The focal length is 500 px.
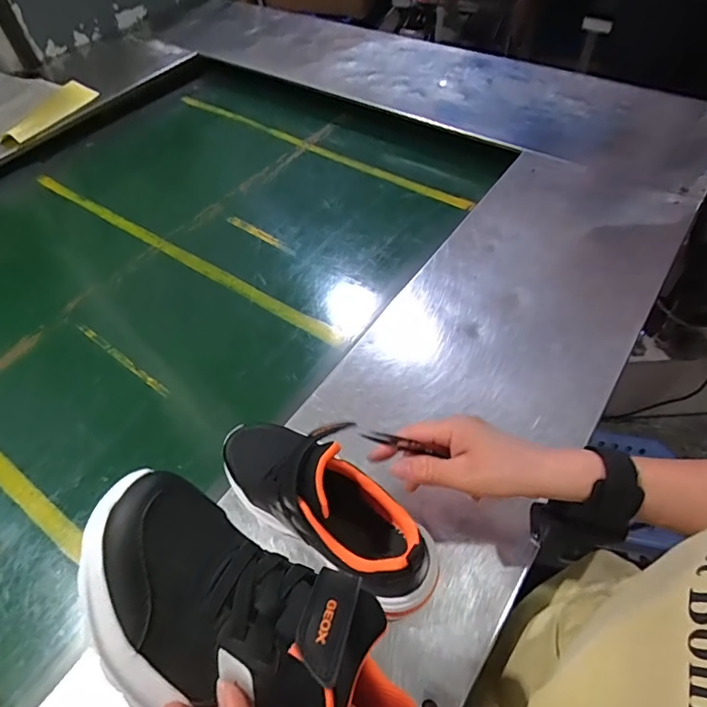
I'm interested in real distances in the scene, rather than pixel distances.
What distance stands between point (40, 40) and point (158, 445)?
981 mm

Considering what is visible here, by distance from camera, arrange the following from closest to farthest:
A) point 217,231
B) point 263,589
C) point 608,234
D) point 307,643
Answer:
point 307,643, point 263,589, point 608,234, point 217,231

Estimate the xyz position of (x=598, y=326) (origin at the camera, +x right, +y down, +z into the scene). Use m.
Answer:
(0.279, -0.030, 0.564)

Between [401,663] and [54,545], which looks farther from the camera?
[54,545]

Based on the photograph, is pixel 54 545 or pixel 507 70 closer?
pixel 54 545

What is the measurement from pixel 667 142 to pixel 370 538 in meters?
0.802

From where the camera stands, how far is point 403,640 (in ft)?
1.315

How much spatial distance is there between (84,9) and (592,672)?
138.2cm

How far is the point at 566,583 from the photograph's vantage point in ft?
1.530

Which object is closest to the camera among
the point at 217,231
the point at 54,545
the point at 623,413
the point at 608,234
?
the point at 54,545

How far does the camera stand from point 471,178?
2.837 feet

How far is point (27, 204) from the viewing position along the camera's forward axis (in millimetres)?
977

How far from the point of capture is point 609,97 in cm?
82.0

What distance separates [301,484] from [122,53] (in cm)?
120.8

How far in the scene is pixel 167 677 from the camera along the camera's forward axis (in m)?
0.247

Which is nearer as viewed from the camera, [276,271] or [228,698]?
[228,698]

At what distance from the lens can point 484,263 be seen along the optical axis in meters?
0.663

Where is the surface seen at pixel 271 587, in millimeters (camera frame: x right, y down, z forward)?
(-44, 125, 267)

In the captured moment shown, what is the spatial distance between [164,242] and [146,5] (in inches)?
31.18

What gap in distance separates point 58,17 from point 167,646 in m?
1.252

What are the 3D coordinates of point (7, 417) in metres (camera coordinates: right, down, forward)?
(-0.401, 0.075, 0.576)

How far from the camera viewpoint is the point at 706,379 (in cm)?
107.1

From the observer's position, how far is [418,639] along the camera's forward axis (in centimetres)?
40.0
